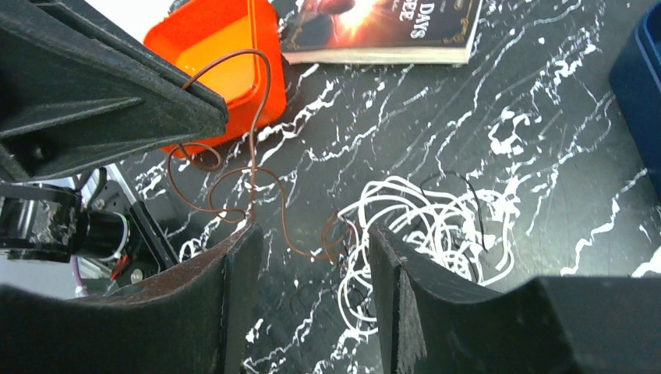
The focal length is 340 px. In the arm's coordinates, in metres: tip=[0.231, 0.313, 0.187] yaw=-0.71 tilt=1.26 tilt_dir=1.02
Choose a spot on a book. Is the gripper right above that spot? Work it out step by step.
Book: pixel (345, 31)
Spot straight below the gripper: (407, 269)
Error right in the image ≈ -0.039 m
Error up in the image ≈ 0.257 m
Image right, in the arm's axes = (cos(yaw), sin(yaw)) = (cos(-0.71), sin(-0.71)) = (0.758, -0.652)
Image up, in the arm's axes = (-sin(yaw), cos(yaw)) = (0.652, 0.758)
Move = error right × image right + error up × image up = -0.039 × (0.758, -0.652) + 0.257 × (0.652, 0.758) = (0.138, 0.220) m
Goal = tip + move = (0.231, 0.313) + (0.138, 0.220) = (0.369, 0.533) m
Distance to move = √(0.138² + 0.220²) = 0.260 m
Lined up (within 0.02 m)? 0.260 ≥ 0.02, so no
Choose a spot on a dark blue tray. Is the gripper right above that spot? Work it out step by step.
Dark blue tray: pixel (637, 68)
Spot straight below the gripper: (407, 269)
Error right in the image ≈ 0.177 m
Error up in the image ≈ 0.118 m
Image right, in the arm's axes = (cos(yaw), sin(yaw)) = (cos(-0.71), sin(-0.71)) = (0.758, -0.652)
Image up, in the arm's axes = (-sin(yaw), cos(yaw)) = (0.652, 0.758)
Move = error right × image right + error up × image up = 0.177 × (0.758, -0.652) + 0.118 × (0.652, 0.758) = (0.211, -0.026) m
Goal = tip + move = (0.231, 0.313) + (0.211, -0.026) = (0.442, 0.287) m
Distance to move = √(0.211² + (-0.026)²) = 0.213 m
Lined up (within 0.02 m)? 0.213 ≥ 0.02, so no
